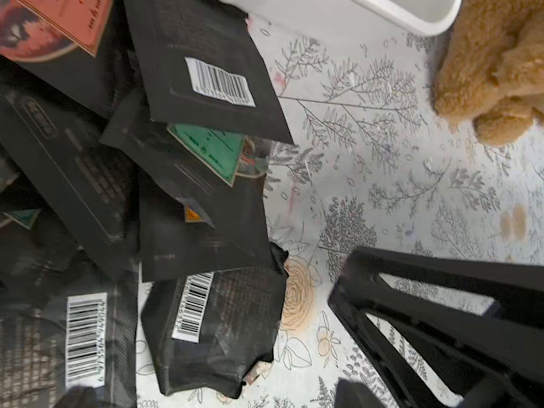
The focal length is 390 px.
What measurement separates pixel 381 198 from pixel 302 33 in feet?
0.433

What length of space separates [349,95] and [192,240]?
0.168 m

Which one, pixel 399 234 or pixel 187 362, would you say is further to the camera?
pixel 399 234

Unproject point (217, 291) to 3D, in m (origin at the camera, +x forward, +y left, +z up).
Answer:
(0.179, 0.026, -0.038)

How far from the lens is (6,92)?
111 mm

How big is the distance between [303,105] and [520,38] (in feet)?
0.651

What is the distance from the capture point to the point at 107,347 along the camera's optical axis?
0.160 meters

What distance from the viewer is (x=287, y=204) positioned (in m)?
0.237

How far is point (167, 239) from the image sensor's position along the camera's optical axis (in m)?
0.154

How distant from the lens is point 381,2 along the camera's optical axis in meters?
0.183

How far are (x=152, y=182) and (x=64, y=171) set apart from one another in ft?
0.114

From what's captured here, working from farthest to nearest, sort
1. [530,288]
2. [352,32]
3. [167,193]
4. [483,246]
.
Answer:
[483,246] → [352,32] → [530,288] → [167,193]

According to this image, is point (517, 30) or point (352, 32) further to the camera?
point (517, 30)

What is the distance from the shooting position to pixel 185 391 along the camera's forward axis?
0.617 ft

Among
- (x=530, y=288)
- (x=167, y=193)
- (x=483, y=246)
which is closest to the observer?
(x=167, y=193)

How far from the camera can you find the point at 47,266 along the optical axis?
0.137 meters

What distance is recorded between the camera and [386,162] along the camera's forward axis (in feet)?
1.018

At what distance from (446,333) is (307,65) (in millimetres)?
159

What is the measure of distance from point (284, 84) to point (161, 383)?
0.546 feet

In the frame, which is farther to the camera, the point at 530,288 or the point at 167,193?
the point at 530,288

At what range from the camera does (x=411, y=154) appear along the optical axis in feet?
1.099

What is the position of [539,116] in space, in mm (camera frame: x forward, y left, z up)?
(393, -238, 76)

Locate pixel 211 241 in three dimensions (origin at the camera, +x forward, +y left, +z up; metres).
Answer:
(0.169, 0.027, -0.015)
